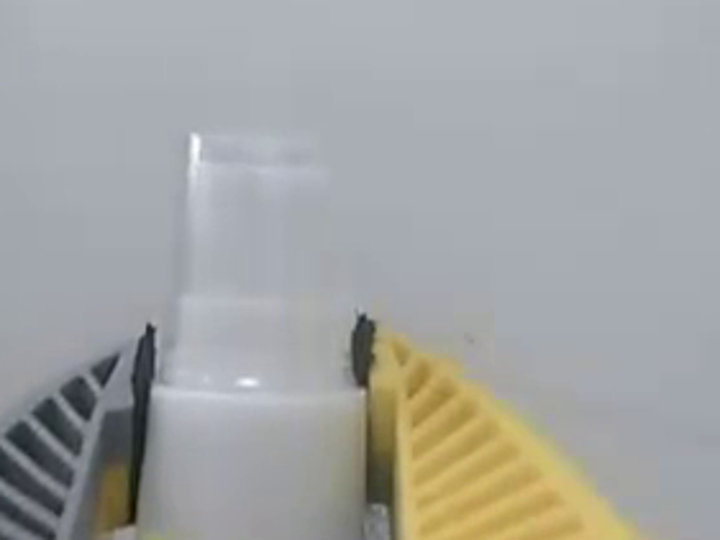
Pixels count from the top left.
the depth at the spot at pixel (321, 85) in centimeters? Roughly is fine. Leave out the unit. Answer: 52
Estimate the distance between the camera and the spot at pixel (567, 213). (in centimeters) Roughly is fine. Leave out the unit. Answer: 46
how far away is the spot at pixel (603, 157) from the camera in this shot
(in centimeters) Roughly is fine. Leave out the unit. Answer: 45
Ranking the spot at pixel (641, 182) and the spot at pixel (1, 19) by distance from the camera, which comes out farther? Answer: spot at pixel (1, 19)
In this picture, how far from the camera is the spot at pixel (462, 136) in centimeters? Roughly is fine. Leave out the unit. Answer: 48
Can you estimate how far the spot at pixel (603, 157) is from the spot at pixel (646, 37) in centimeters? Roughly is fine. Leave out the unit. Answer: 5
